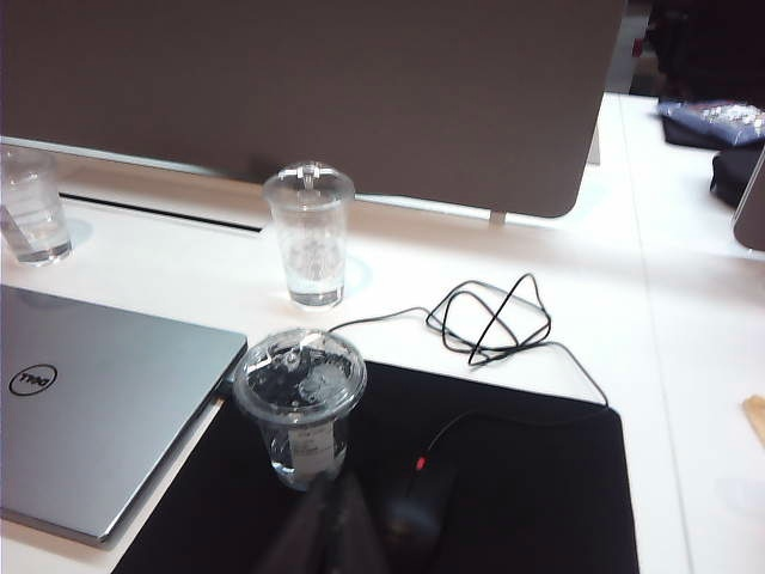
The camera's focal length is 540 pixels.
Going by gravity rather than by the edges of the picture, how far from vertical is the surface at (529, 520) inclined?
89 degrees
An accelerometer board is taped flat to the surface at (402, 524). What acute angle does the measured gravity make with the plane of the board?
80 degrees
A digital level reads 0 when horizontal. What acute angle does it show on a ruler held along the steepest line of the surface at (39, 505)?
3 degrees
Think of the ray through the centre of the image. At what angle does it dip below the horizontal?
36 degrees
